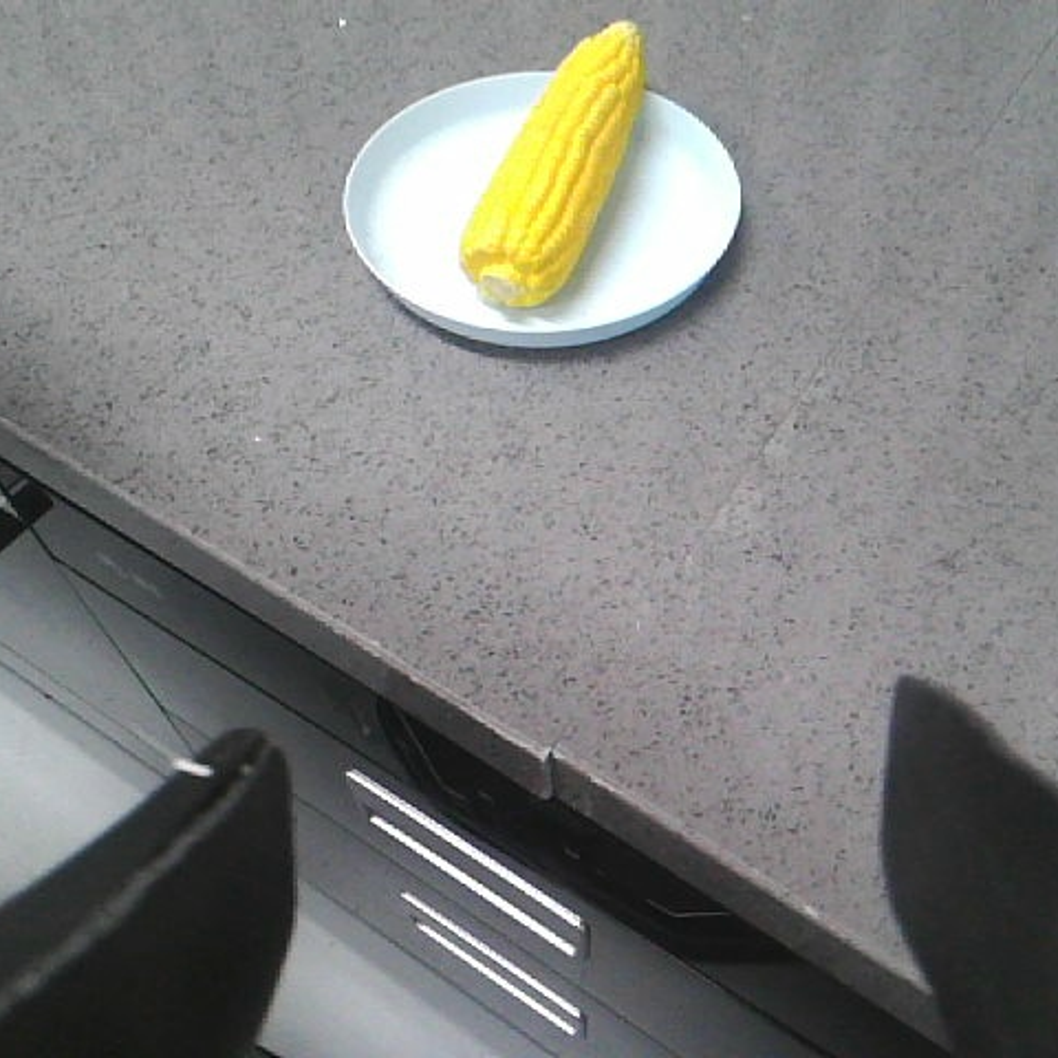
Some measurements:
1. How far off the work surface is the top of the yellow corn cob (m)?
~0.050 meters
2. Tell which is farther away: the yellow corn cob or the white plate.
The white plate
